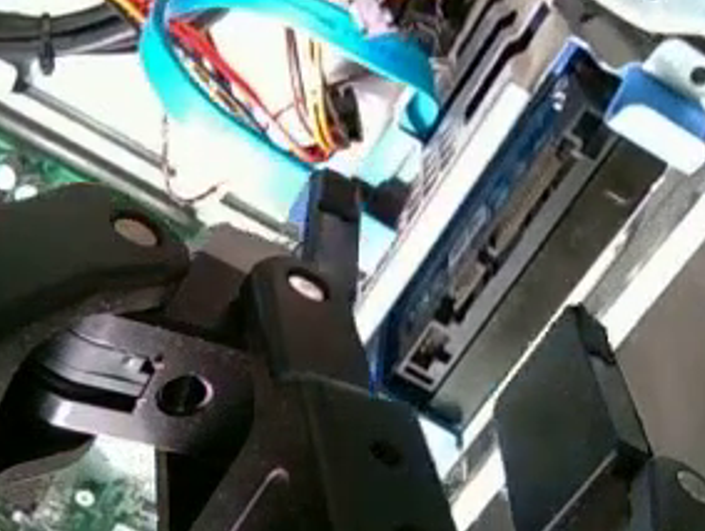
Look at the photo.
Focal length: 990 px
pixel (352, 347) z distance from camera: 110 mm
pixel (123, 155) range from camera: 329 mm
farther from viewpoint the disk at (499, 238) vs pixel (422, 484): the disk at (499, 238)
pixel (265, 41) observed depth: 304 mm
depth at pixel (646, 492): 115 mm
